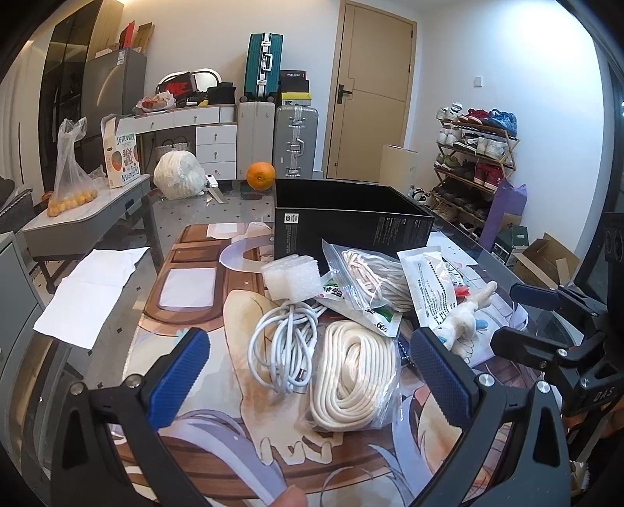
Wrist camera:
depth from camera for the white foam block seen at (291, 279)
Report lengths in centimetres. The white foam block seen at (291, 279) sits about 15.2 centimetres away.
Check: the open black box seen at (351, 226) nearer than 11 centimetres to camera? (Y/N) N
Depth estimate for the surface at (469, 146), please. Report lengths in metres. The depth is 1.265 metres.
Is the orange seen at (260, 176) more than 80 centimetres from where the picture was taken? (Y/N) N
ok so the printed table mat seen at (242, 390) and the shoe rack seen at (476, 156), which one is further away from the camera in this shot I think the shoe rack.
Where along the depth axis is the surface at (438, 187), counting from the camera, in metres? Depth: 1.769 metres.
